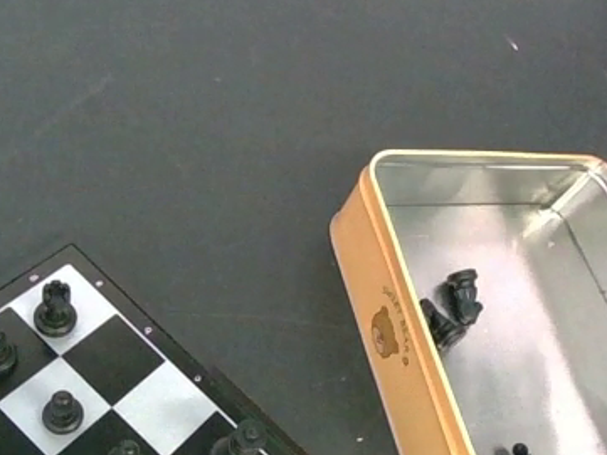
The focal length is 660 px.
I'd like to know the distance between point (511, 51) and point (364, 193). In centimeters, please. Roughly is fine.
approximately 29 centimetres
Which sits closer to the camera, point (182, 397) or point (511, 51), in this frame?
point (182, 397)
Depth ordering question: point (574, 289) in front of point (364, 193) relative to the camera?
no
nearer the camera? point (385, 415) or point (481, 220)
point (385, 415)
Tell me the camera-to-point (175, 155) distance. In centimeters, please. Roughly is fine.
approximately 38 centimetres
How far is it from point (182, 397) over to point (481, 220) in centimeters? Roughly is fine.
approximately 24 centimetres
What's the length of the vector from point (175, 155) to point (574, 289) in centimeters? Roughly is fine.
approximately 26 centimetres
